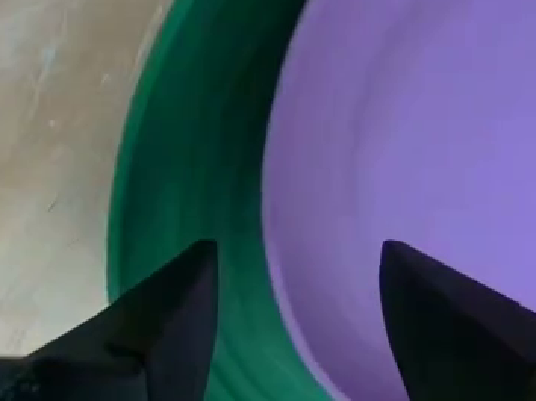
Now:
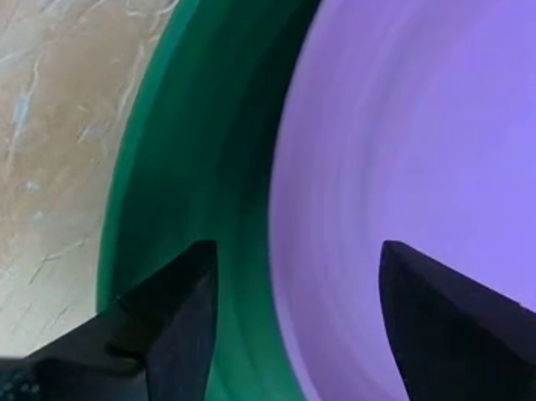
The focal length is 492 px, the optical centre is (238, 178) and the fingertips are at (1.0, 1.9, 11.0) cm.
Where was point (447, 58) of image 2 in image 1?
[441, 33]
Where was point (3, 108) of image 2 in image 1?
[33, 51]
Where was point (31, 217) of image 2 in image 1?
[51, 151]
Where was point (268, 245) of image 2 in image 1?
[261, 212]
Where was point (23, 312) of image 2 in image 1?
[41, 237]
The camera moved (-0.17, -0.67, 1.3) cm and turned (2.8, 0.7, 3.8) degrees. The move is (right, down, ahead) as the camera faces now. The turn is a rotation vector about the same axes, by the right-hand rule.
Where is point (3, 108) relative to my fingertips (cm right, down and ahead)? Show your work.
In image 1: (33, 51)
Lens distortion: small
Corrected for the turn = (33, 51) rotated by (-2.8, -0.7, -3.8) degrees = (21, 90)
Parallax in x = 21 - 3 = 18 px
Pixels from centre = 21 - 238 = -217 px
Depth = (focal length * move right - pixels from centre * move ahead) / parallax = (492 * (-0.17) - (-217) * 1.3) / 18 = (-83.64 - (-282.1)) / 18 = 198.46 / 18 = 11.0 cm
Right of the camera = (x - centre x) * depth / focal length = (3 - 238) * 11.0 / 492 = -5.3 cm
Down from the camera = (y - centre y) * depth / focal length = (108 - 178) * 11.0 / 492 = -1.6 cm
From the fingertips = (right, down, depth) - fingertips = (-5.3, -1.6, 11.0) - (1.0, 1.9, 11.0) = (-6.3, -3.5, 0.0) cm
Between the fingers? no
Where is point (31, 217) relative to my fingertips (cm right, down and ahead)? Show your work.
In image 1: (51, 151)
Lens distortion: small
Corrected for the turn = (51, 151) rotated by (-2.8, -0.7, -3.8) degrees = (44, 188)
Parallax in y = 188 - 217 = -29 px
Pixels from centre = 188 - 178 = 10 px
Depth = (focal length * move down - pixels from centre * move ahead) / parallax = (492 * (-0.67) - 10 * 1.3) / (-29) = (-329.64 - 13) / (-29) = -342.64 / (-29) = 11.8 cm
Right of the camera = (x - centre x) * depth / focal length = (31 - 238) * 11.8 / 492 = -5.0 cm
Down from the camera = (y - centre y) * depth / focal length = (217 - 178) * 11.8 / 492 = 0.9 cm
From the fingertips = (right, down, depth) - fingertips = (-5.0, 0.9, 11.8) - (1.0, 1.9, 11.0) = (-6.0, -1.0, 0.8) cm
Between the fingers? no
